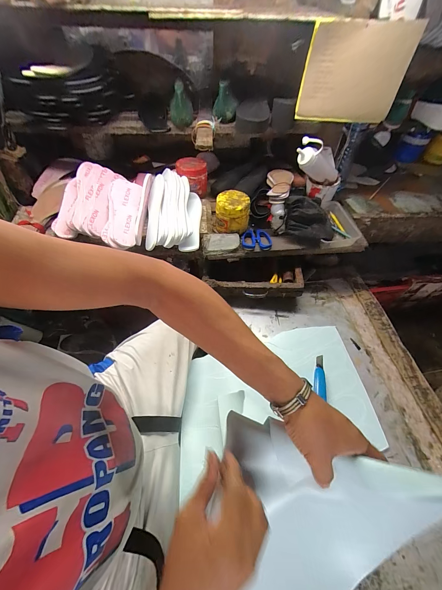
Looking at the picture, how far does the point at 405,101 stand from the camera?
69.8 cm

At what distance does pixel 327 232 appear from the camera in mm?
690

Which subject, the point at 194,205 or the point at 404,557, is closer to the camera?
the point at 404,557

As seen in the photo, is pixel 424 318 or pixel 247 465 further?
pixel 424 318

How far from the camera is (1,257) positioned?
0.656 feet

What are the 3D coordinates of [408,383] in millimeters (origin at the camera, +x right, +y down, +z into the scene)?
(488, 231, 631)

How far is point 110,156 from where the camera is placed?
0.965m

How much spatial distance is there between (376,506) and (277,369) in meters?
0.223

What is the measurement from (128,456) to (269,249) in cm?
56.5

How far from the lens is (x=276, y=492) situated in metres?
0.335

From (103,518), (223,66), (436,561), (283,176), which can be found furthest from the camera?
(223,66)

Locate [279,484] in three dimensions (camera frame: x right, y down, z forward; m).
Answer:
(0.080, 0.259, 0.331)

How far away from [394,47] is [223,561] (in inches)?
35.49

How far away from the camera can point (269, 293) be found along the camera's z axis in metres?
0.709

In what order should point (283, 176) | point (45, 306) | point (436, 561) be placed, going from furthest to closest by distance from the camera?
point (283, 176)
point (436, 561)
point (45, 306)

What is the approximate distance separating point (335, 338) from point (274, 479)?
46.3 cm

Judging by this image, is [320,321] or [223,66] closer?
[320,321]

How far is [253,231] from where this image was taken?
741 mm

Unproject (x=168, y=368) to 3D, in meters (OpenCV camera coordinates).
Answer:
(-0.132, 0.184, 0.606)

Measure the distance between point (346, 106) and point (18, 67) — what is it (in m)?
0.811

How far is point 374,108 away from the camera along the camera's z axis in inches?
23.81

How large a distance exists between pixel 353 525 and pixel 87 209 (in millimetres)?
858

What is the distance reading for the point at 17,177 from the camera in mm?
752
